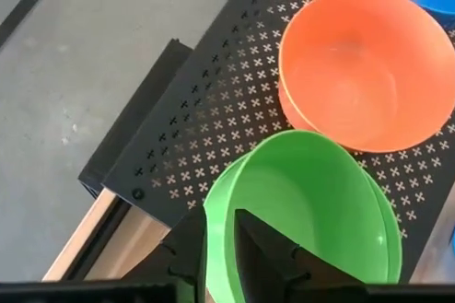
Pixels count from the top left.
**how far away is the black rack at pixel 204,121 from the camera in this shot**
roughly 23.8 centimeters

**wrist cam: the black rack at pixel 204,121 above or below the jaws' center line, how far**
up by 1.0 centimeters

